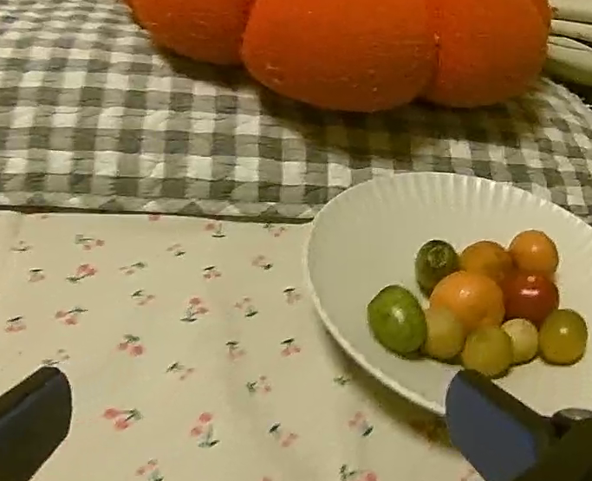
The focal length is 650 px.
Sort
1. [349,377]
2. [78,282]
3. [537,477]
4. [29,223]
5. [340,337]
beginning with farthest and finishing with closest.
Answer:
[29,223], [78,282], [349,377], [340,337], [537,477]

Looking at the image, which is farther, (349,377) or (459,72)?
(459,72)

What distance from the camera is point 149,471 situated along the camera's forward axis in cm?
27.5

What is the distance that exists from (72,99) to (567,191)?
36.4 cm

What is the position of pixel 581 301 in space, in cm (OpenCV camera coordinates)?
(17.7, 3.8, 37.3)

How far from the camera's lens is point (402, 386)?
0.282 metres

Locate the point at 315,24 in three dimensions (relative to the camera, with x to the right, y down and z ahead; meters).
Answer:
(0.013, -0.135, 0.389)

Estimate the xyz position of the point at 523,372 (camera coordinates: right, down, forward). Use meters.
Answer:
(0.125, 0.072, 0.335)

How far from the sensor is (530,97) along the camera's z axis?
538mm

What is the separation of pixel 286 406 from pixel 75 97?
0.833ft

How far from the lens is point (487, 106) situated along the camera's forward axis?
49.9 centimetres

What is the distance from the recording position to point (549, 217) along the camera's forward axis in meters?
0.414

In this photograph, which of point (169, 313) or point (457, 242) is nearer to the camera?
point (169, 313)

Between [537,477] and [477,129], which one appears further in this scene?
[477,129]

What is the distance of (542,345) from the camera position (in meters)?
0.337

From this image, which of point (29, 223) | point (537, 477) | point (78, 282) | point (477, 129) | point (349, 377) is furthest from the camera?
point (477, 129)

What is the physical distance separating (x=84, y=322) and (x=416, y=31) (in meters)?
0.274

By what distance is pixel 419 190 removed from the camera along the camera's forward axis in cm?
42.6

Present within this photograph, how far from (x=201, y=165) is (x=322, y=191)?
0.081 m

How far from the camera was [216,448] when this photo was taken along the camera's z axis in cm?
28.7

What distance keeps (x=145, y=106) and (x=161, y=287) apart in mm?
133

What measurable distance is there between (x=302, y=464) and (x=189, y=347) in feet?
0.290

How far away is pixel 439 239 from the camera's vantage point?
37.3 cm
